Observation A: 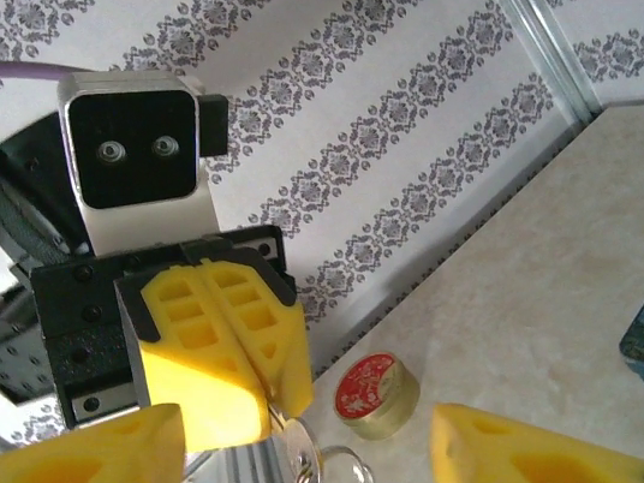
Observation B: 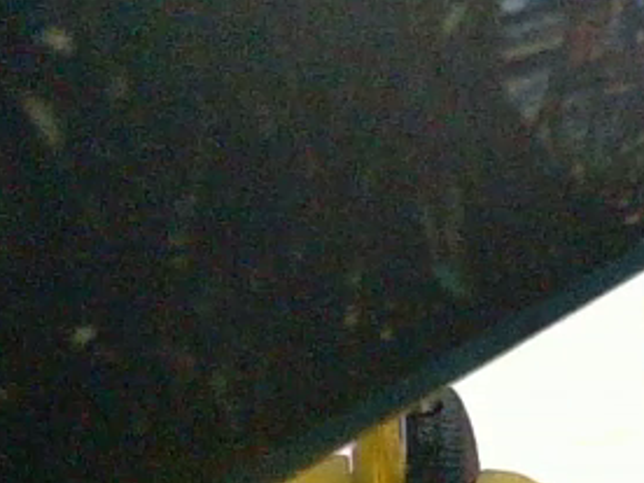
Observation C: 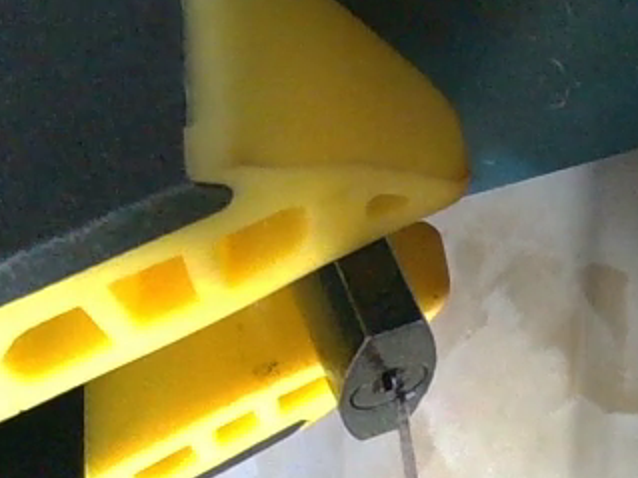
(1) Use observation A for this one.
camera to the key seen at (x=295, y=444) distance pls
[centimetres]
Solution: 12.8 centimeters
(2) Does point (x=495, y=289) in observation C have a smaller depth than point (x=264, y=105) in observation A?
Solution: yes
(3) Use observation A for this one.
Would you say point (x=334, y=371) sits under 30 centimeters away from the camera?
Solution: no
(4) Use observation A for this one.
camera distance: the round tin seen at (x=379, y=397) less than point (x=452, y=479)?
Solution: no
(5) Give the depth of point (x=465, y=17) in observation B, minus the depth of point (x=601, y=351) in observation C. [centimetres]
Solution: -6.0 centimeters
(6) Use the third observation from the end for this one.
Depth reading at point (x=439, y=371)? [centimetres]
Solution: 54.9 centimeters
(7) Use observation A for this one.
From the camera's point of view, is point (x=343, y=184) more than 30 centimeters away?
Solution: yes
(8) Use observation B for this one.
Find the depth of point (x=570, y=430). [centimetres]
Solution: 19.9 centimeters
